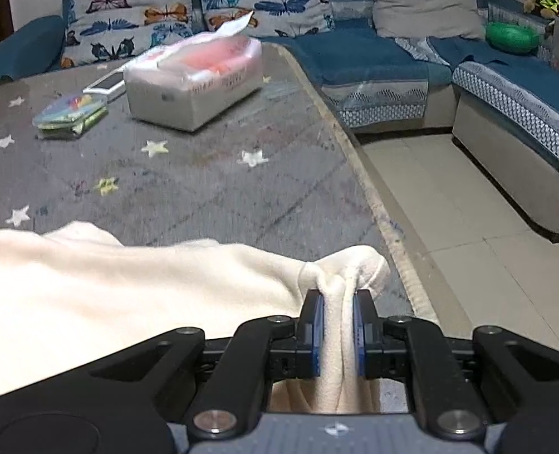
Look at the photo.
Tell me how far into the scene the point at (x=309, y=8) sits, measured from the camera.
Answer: 1.74 m
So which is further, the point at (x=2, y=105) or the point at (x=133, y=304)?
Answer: the point at (x=2, y=105)
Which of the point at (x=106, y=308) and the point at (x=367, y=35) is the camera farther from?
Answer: the point at (x=367, y=35)
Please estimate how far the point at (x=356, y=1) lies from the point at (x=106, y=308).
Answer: 2.09 m
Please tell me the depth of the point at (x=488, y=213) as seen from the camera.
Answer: 1.27 m
